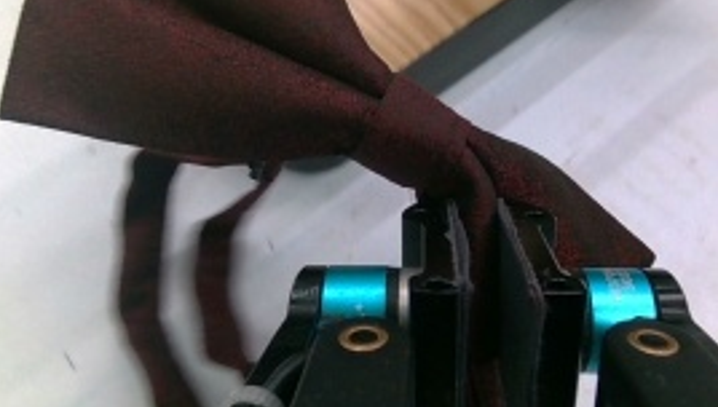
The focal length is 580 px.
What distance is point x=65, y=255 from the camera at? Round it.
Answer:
7 inches
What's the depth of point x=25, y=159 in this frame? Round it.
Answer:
8 inches
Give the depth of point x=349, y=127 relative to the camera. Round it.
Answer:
3 inches
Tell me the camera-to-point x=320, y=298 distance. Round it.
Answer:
3 inches
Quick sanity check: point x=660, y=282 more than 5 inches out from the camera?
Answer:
no
